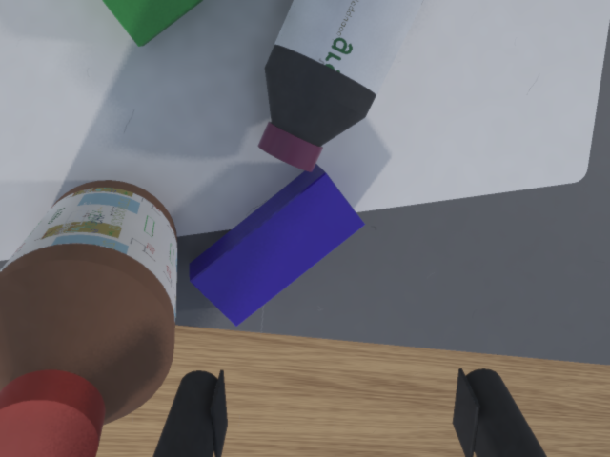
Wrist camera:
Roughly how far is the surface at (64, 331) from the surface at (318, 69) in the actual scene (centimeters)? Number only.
14
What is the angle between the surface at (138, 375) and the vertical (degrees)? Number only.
36
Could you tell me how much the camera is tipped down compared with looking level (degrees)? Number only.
66
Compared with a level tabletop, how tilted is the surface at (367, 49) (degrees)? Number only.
12
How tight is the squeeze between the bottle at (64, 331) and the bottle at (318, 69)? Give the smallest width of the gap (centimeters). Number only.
6
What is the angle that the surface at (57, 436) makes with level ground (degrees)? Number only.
0
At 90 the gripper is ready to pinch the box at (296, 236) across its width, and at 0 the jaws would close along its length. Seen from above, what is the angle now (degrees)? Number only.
36
